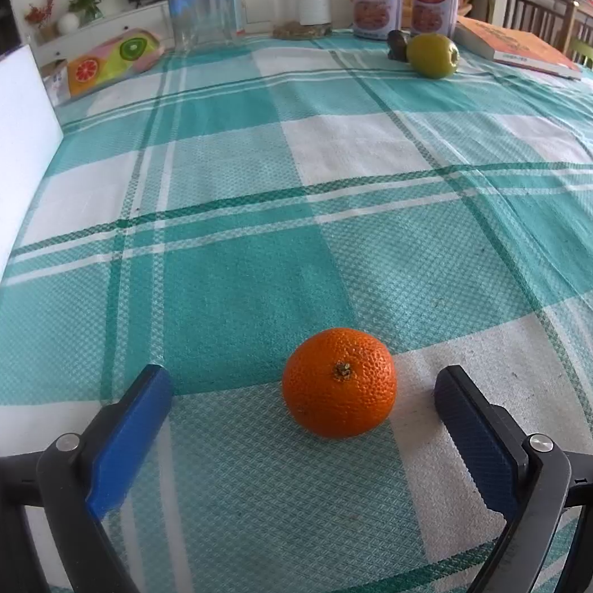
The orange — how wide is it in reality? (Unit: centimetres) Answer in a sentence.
It measures about 3.3 centimeters.
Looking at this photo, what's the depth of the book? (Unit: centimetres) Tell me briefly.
Roughly 34.3 centimeters.
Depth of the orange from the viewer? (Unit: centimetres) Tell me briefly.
Somewhere near 9.0 centimeters.
